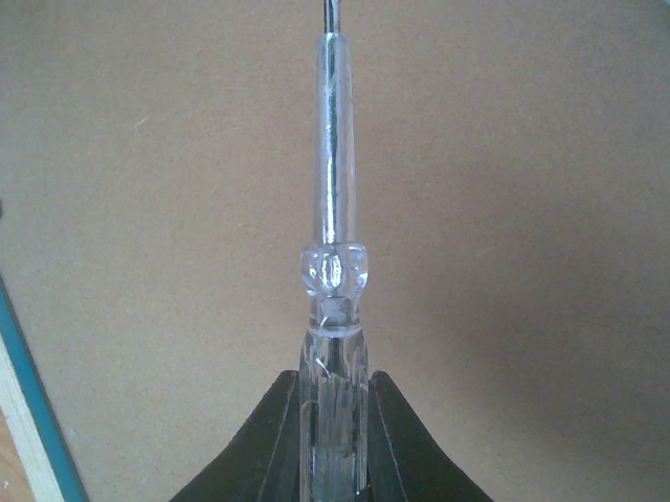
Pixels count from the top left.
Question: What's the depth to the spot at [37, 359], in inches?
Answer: 7.8 in

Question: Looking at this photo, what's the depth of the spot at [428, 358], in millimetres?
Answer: 155 mm

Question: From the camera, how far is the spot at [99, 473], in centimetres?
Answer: 18.8 cm

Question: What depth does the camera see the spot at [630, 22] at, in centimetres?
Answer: 14.9 cm

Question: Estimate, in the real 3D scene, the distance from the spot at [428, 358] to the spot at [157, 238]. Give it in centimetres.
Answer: 12.9 cm

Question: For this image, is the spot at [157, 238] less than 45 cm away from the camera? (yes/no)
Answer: yes

